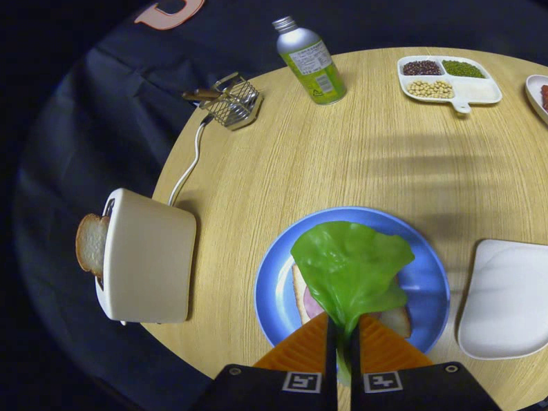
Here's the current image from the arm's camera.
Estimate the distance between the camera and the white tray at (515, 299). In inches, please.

4

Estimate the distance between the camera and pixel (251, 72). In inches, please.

28

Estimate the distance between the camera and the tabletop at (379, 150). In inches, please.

10

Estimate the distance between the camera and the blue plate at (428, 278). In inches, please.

6

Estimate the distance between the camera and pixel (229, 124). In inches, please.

17

